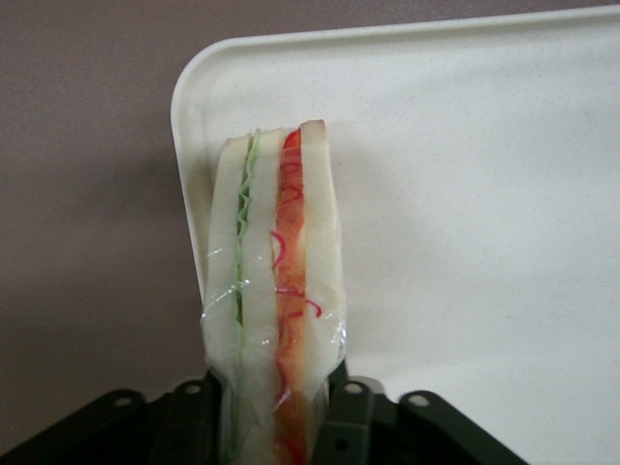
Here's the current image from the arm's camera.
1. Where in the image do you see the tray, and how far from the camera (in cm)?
[465, 193], 18.5 cm
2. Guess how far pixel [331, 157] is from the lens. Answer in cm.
18.3 cm
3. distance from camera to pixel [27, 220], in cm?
20.3 cm
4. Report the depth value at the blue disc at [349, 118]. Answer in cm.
Can't see any blue disc
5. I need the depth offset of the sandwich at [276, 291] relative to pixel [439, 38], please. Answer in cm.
-3.8 cm
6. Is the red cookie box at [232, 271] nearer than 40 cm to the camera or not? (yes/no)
Can't see any red cookie box
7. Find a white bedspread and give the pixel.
White bedspread not visible
